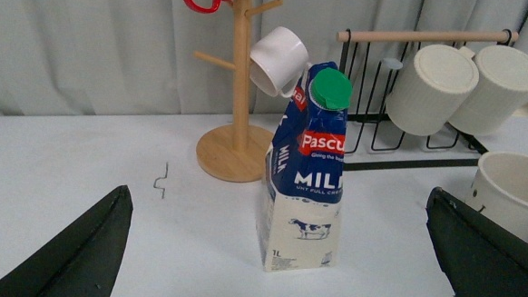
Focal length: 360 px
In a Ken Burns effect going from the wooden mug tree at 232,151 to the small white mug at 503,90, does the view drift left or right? Right.
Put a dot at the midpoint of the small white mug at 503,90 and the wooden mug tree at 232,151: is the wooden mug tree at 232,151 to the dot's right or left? Left.
